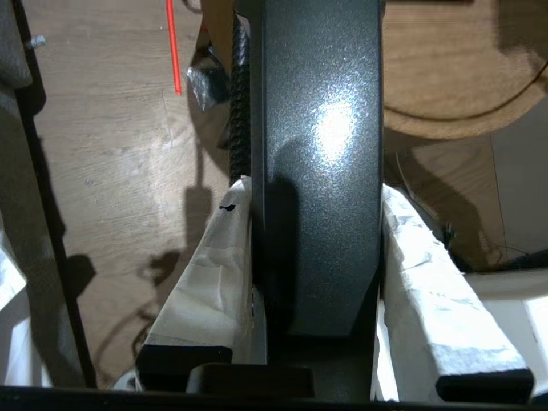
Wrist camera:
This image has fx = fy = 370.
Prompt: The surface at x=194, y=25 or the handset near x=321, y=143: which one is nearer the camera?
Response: handset near x=321, y=143

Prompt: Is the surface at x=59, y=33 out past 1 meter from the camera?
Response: no

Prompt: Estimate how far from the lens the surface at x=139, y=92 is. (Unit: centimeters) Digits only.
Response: 82.9

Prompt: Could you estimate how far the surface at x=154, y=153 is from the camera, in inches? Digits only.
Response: 32.8

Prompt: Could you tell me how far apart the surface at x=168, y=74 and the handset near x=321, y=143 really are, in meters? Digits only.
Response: 0.848

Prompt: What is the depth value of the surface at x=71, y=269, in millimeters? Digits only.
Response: 783

